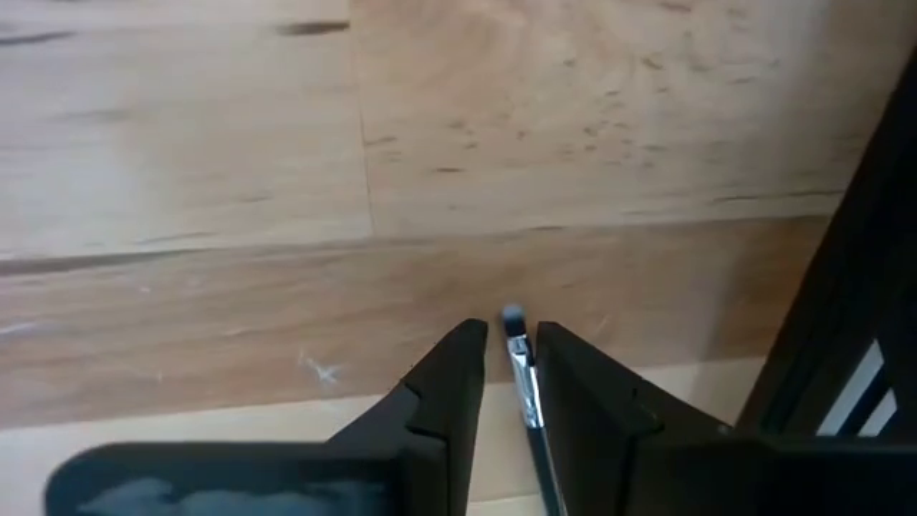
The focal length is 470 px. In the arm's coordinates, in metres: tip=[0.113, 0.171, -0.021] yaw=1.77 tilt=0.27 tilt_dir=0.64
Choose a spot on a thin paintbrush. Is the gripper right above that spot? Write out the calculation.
Thin paintbrush: pixel (516, 359)
Where the gripper would land: (513, 336)
Error right in the image ~ -0.001 m
Error up in the image ~ 0.001 m
Image right, in the arm's axes = (cos(yaw), sin(yaw)) = (cos(1.77), sin(1.77)) = (-0.198, 0.980)
Image up, in the arm's axes = (-sin(yaw), cos(yaw)) = (-0.980, -0.198)
Move = error right * image right + error up * image up = -0.001 * (-0.198, 0.980) + 0.001 * (-0.980, -0.198) = (-0.001, -0.001) m
Target = tip + move = (0.113, 0.171) + (-0.001, -0.001) = (0.112, 0.170) m
Length of the move = sqrt((-0.001)**2 + (-0.001)**2) = 0.001 m
Lined up (within 0.02 m)? 0.001 < 0.02, so yes
